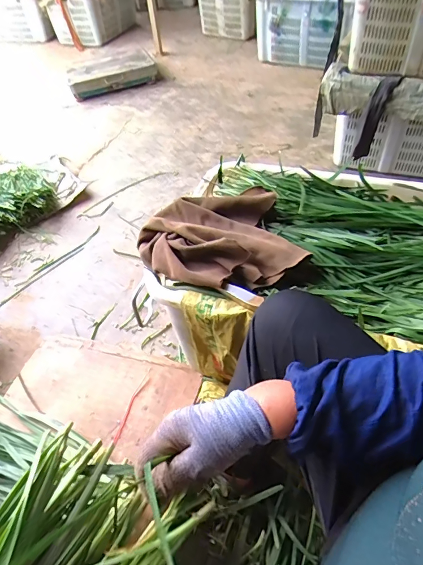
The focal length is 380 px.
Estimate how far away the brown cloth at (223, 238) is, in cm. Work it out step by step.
Opposite edges: (151, 271), (308, 251)
True size ≈ 31.0 cm
Size in pixels = √((308 − 151)² + (271 − 251)²) = 158 px
Depth = focal length × true size / size in pixels = 380 × 31.0 / 158 = 74.6 cm
